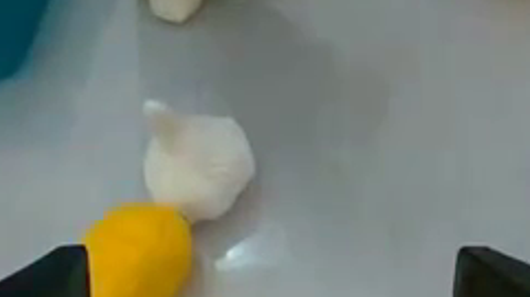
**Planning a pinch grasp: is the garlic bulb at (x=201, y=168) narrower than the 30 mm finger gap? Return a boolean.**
false

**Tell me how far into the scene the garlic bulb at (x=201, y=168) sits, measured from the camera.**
~13.5 in

